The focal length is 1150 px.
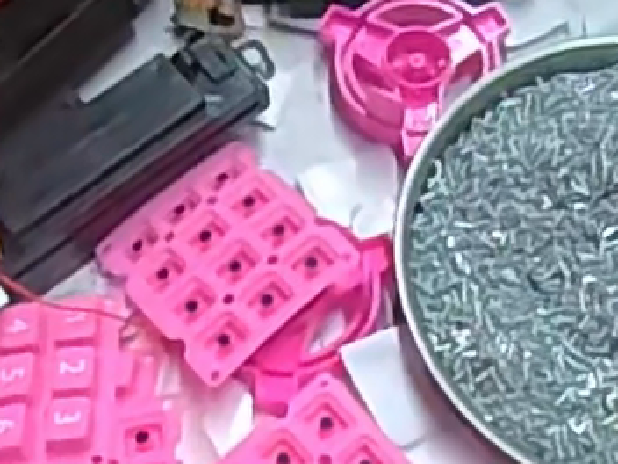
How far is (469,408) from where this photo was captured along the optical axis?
290 millimetres

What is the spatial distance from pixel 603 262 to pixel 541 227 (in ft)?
0.06

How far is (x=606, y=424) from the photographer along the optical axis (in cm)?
29.5

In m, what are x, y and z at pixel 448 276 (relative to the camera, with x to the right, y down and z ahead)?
(0.037, 0.012, 0.307)

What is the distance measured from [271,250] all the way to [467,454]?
74mm

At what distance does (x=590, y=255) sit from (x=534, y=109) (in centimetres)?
4.8

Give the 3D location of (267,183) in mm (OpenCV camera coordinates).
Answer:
(-11, -13, 318)

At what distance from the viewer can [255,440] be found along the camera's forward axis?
11.56 inches

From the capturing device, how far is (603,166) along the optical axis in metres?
0.31

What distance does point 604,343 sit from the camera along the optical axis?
0.30 meters

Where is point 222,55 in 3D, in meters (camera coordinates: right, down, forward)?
(-0.024, -0.049, 0.323)

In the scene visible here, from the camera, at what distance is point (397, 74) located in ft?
1.11

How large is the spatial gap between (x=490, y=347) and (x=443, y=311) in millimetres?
15

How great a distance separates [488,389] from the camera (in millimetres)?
294

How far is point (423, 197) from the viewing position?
321mm

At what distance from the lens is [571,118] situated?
322mm
